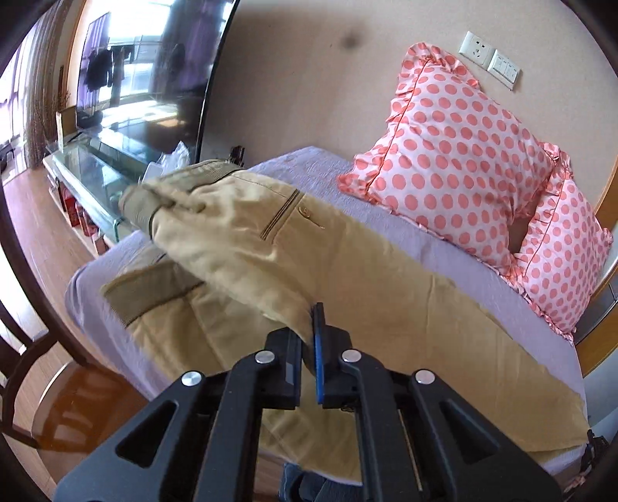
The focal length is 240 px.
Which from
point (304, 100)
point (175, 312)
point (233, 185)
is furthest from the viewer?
point (304, 100)

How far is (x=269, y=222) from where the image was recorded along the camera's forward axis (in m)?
0.16

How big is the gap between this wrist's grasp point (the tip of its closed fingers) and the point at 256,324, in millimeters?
54

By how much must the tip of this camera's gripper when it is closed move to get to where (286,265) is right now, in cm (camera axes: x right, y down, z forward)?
(-1.2, -2.7, 0.4)

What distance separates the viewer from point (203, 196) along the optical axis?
15.1 cm

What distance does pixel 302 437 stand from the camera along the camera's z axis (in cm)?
12.2

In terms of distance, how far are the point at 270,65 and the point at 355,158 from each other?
41.2 centimetres

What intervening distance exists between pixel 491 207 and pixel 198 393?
582 mm

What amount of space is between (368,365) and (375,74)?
2.145 feet

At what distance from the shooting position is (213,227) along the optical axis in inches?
5.13

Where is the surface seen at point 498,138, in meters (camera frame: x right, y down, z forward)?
(0.431, -0.260, 0.364)

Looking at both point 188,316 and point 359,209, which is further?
point 359,209

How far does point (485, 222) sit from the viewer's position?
40.4 cm

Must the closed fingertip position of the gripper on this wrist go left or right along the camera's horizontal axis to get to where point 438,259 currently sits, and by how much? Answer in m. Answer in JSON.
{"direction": "right", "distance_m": 0.229}

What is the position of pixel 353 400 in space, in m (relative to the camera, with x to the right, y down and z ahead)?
(0.015, 0.048, 0.065)

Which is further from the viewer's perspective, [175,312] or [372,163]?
[372,163]

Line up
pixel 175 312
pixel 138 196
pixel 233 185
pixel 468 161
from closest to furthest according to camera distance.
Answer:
pixel 138 196 → pixel 175 312 → pixel 233 185 → pixel 468 161

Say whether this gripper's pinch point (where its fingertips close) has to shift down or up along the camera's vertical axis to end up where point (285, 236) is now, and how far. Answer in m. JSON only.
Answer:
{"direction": "up", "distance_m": 0.045}

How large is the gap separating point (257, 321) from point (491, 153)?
0.56m

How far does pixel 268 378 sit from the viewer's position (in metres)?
0.07

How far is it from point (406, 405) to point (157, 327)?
155 millimetres

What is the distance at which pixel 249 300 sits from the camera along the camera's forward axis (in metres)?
0.11

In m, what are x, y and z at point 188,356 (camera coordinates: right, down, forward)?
(-0.079, 0.068, 0.131)

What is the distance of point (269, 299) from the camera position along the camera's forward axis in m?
0.11

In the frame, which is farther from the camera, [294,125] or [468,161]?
[294,125]

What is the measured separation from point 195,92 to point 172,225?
0.61 m

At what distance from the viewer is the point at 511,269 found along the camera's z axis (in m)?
0.45
